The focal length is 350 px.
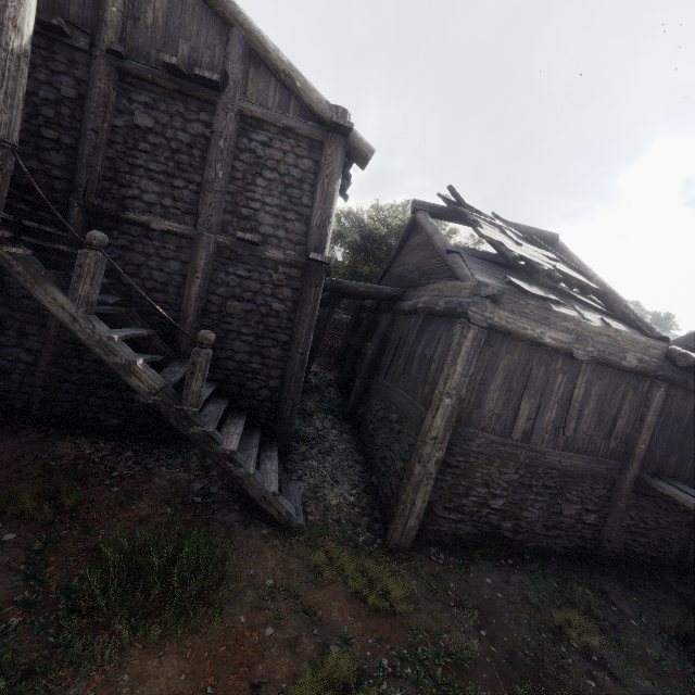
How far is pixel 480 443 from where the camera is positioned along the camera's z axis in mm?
7121

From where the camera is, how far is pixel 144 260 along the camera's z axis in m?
7.45

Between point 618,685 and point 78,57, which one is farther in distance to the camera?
point 78,57

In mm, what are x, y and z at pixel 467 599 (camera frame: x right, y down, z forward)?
(2049, 4311, 5934)

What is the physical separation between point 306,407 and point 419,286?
17.2ft

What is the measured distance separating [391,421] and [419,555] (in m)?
2.83

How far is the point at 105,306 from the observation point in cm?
634

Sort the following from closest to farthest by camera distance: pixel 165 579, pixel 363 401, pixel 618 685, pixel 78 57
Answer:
pixel 165 579
pixel 618 685
pixel 78 57
pixel 363 401

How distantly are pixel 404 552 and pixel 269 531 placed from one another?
8.58 ft

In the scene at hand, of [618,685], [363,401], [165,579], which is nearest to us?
[165,579]

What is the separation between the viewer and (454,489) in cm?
714

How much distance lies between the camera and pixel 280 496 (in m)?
6.68

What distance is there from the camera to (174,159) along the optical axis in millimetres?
7391

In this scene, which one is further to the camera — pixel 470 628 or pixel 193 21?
pixel 193 21

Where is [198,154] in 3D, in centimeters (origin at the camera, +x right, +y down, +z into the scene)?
(-321, -414, 747)

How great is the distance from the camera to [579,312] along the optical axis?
7910 mm

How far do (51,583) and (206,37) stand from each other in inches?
391

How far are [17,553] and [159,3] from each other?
32.8ft

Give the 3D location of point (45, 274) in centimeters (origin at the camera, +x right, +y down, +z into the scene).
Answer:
(-448, -109, 515)

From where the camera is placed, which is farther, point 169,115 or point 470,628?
point 169,115

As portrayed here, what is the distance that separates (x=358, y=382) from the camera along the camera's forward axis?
37.3ft

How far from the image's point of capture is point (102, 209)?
7109mm

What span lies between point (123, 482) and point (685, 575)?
40.7 feet
